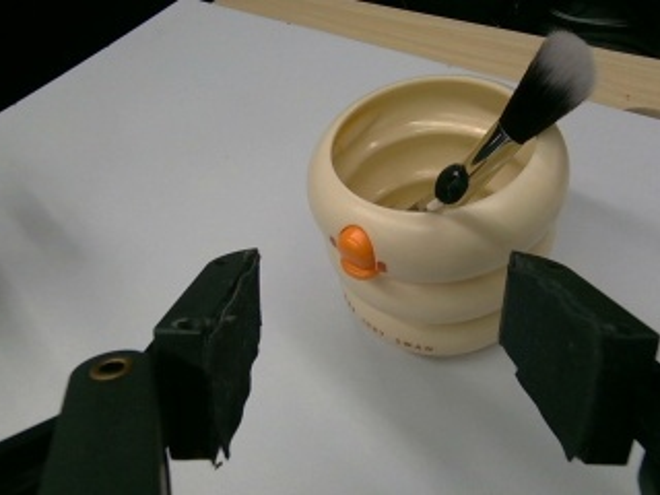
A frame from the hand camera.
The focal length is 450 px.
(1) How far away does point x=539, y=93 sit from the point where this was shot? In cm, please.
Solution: Around 14.7 centimeters.
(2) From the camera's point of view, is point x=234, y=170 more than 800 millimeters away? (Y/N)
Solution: N
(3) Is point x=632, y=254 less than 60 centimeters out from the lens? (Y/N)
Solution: Y
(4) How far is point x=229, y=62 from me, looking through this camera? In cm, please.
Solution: The camera is 45.4 centimeters from point x=229, y=62.
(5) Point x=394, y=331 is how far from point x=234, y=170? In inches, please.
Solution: About 7.9 inches apart.
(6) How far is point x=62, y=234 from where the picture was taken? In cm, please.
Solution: That's 35.2 centimeters.
